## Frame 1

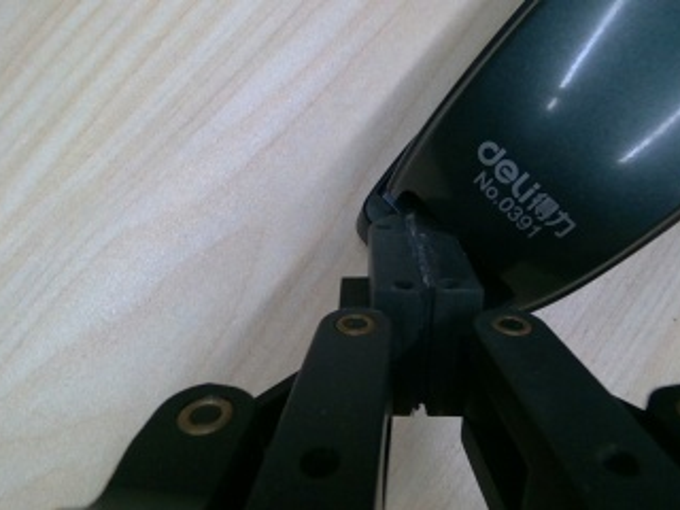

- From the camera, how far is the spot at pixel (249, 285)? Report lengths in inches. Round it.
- The spot at pixel (249, 285) sits about 5 in away.
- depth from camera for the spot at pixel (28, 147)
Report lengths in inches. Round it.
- It's roughly 5 in from the lens.
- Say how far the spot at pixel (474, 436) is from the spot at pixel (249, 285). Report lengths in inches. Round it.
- My estimate is 3 in.
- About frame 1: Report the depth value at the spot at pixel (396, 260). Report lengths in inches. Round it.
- 3 in.
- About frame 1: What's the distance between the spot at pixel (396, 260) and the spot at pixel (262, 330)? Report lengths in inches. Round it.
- That's roughly 2 in.
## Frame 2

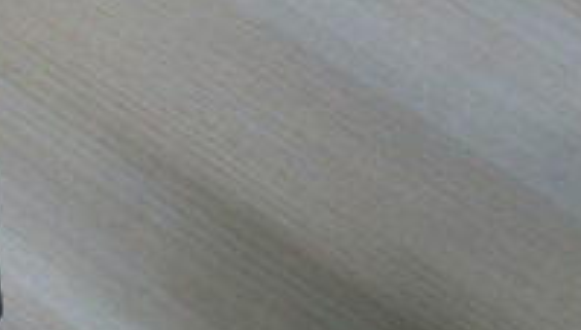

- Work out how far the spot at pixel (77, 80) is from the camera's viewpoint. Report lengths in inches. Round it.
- 6 in or so.
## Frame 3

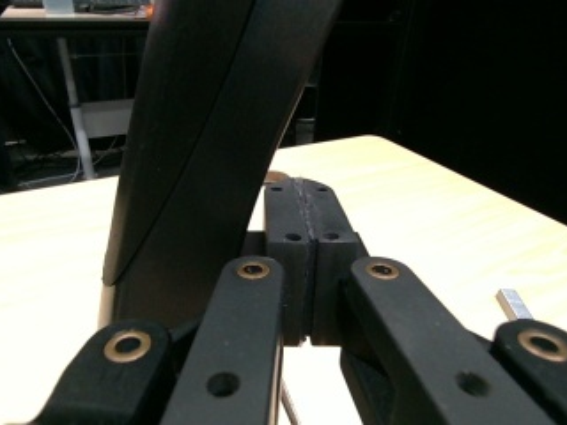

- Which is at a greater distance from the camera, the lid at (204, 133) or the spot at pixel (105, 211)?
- Looks like the spot at pixel (105, 211).
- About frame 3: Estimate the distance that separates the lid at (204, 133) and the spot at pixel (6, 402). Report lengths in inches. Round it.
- It's about 10 in.
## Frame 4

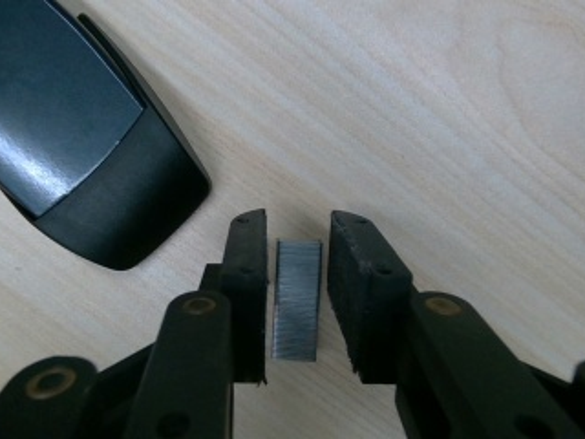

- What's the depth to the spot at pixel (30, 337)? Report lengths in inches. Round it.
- I'd say 5 in.
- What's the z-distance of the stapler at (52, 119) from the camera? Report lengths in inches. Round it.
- 4 in from the camera.
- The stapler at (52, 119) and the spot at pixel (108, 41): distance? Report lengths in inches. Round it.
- Looks like 1 in.
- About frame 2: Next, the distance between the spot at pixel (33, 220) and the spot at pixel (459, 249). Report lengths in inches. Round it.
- My estimate is 4 in.
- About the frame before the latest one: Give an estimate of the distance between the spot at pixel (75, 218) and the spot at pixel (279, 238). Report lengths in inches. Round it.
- The distance is about 15 in.
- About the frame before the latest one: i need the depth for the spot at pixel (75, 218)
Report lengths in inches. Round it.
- I'd say 15 in.
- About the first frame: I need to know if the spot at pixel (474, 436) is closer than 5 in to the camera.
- yep
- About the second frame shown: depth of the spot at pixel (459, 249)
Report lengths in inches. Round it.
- It's roughly 5 in from the lens.
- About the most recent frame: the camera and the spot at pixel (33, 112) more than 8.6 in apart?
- nope
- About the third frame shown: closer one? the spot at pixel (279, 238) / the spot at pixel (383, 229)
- The spot at pixel (279, 238) sits closer.
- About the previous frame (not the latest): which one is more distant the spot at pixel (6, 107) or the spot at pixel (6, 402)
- The spot at pixel (6, 107) is farther.
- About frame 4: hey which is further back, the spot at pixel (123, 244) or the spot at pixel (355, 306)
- The spot at pixel (123, 244) is deeper.
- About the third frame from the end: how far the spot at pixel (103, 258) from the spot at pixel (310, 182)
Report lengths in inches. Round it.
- That's roughly 2 in.
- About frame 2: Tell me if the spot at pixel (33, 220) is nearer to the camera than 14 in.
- yep
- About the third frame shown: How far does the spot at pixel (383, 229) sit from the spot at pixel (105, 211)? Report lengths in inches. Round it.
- My estimate is 12 in.
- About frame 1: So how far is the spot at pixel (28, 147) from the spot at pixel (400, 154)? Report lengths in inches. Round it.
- 4 in
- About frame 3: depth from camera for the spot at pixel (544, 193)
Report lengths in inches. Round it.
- Looks like 39 in.
